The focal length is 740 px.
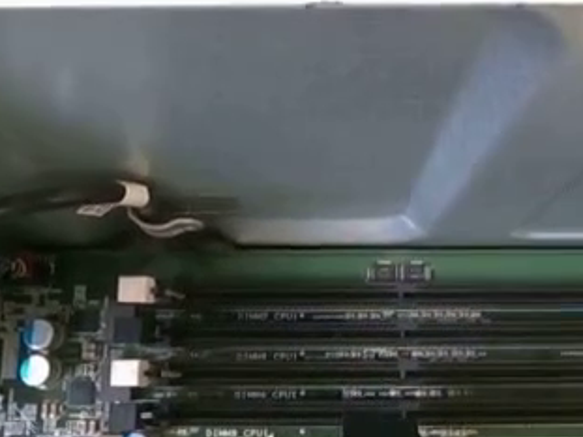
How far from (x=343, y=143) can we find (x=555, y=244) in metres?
0.09

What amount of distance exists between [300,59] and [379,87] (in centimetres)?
1.5

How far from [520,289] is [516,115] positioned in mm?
97

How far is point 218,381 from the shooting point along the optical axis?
0.19 meters

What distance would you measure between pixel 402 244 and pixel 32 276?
9.9 cm

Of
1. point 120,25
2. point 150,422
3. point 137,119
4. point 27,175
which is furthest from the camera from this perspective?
point 150,422

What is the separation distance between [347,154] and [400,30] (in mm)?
51

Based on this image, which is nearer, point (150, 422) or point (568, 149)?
point (568, 149)

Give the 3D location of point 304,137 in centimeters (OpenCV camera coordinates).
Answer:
(0.2, -1.4, 13.1)

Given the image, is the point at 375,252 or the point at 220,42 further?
the point at 375,252

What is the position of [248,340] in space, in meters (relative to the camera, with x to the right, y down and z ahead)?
(-0.011, 0.032, 0.196)

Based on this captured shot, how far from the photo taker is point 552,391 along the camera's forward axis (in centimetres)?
19.1

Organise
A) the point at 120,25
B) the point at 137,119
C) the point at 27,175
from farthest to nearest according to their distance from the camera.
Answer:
the point at 27,175 → the point at 137,119 → the point at 120,25

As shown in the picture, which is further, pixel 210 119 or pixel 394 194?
pixel 394 194

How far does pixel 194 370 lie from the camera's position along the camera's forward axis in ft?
0.64

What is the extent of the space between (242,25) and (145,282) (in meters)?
0.10

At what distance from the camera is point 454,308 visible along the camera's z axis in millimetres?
196

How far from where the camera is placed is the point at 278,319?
19.7 cm

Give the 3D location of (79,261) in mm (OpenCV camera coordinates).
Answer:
(-57, 12, 203)

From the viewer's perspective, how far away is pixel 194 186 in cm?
16.1

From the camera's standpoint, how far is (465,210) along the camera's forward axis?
16.7cm

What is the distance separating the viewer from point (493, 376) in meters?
0.19

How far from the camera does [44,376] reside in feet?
0.62
